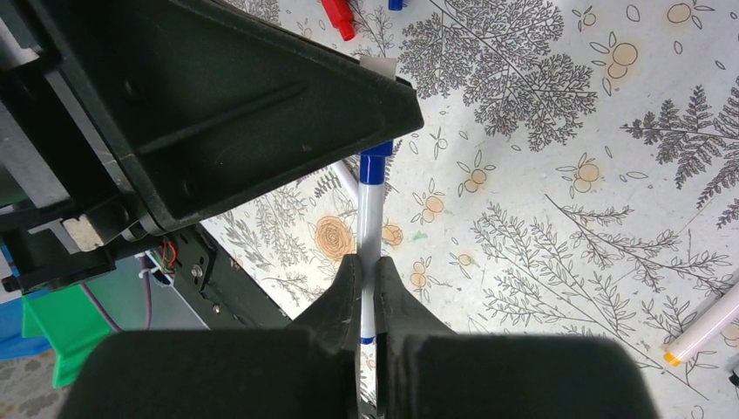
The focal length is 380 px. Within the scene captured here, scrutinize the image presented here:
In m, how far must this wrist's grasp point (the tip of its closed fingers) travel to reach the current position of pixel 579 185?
0.14

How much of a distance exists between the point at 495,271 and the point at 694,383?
11.9 cm

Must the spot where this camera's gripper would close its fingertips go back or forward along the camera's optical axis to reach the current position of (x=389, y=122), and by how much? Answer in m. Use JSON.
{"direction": "back", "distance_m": 0.035}

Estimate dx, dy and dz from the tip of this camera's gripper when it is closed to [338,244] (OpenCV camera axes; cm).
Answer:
(-2.8, 0.8, 16.7)

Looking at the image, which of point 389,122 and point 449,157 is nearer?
point 389,122

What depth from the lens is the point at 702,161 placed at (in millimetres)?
178

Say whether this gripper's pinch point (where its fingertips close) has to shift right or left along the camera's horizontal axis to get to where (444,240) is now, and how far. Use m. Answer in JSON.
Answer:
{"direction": "right", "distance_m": 0.051}

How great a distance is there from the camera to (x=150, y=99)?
0.342 feet

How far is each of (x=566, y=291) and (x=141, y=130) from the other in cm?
23.2

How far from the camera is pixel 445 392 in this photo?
3.1cm

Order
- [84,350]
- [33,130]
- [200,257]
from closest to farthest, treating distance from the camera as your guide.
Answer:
[33,130] < [200,257] < [84,350]

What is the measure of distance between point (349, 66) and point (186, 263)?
0.41m

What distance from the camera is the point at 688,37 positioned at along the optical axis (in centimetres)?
17.0

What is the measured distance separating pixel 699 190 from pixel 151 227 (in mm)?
235

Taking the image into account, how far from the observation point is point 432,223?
0.27 metres

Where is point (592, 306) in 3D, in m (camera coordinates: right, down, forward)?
(0.130, 0.055, 0.223)

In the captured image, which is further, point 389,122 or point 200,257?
point 200,257

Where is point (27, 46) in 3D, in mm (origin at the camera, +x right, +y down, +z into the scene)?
(-79, -38, 86)

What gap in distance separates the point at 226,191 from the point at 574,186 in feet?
0.61

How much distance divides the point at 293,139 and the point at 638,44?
17.6 centimetres

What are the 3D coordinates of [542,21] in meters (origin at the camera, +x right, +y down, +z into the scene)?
(0.090, -0.102, 0.198)

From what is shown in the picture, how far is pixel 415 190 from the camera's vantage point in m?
0.27

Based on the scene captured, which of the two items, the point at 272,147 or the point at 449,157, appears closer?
the point at 272,147

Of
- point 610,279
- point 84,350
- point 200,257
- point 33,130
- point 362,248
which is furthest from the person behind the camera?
point 84,350

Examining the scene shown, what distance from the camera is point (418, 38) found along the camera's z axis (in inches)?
9.25

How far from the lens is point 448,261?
266 millimetres

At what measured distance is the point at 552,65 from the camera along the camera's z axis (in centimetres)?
20.1
